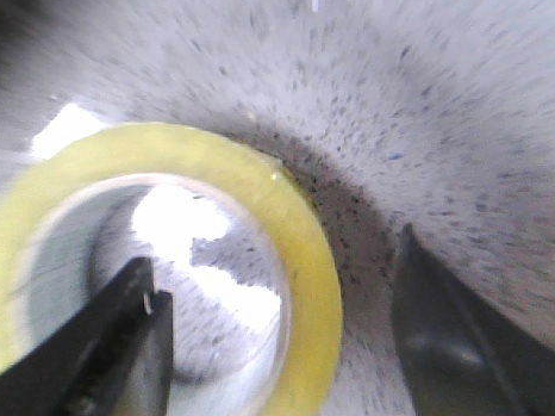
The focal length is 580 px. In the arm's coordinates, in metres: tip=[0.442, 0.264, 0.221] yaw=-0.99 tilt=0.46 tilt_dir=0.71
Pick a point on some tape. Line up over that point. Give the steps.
Tape: pixel (306, 258)
Spot straight below the gripper: (292, 264)
Error right in the image ≈ 0.003 m
Error up in the image ≈ 0.001 m
Image right, in the arm's axes = (cos(yaw), sin(yaw)) = (cos(-0.99), sin(-0.99)) = (0.549, -0.836)
Image up, in the arm's axes = (-sin(yaw), cos(yaw)) = (0.836, 0.549)
Move = error right × image right + error up × image up = 0.003 × (0.549, -0.836) + 0.001 × (0.836, 0.549) = (0.002, -0.002) m
Target = tip + move = (0.442, 0.264) + (0.002, -0.002) = (0.444, 0.262) m
Length of the move = √(0.002² + (-0.002)²) = 0.003 m
Lined up already (within 0.02 m)? 0.003 < 0.02, so yes
